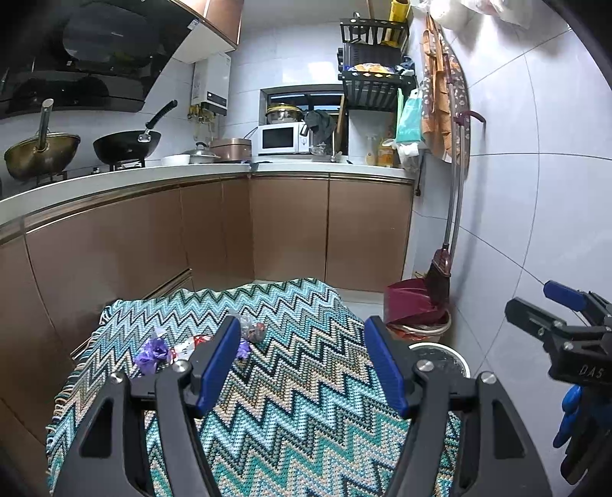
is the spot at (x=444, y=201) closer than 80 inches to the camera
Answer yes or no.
Yes.
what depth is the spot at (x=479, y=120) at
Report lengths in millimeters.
536
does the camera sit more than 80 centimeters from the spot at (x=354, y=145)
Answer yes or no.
Yes.
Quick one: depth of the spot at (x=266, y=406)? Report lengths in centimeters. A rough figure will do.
28
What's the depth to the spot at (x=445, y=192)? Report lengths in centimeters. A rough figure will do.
91
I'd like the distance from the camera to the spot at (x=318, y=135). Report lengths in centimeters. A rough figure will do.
140
